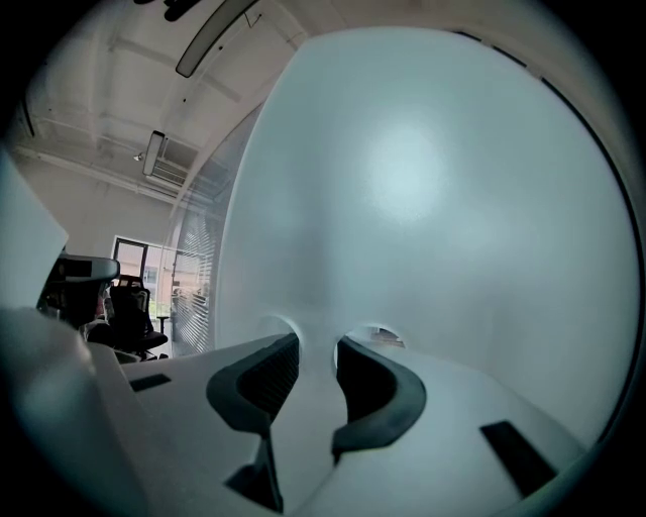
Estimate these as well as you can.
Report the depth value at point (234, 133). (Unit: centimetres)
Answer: ~94.0 centimetres
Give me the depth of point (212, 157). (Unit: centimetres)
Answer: ~116.3 centimetres
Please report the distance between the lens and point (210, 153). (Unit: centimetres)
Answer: ~125.1 centimetres
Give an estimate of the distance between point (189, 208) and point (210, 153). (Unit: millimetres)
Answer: ~643 millimetres
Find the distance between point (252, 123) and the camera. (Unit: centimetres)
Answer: ~75.6 centimetres
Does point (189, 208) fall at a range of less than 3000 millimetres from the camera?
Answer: yep
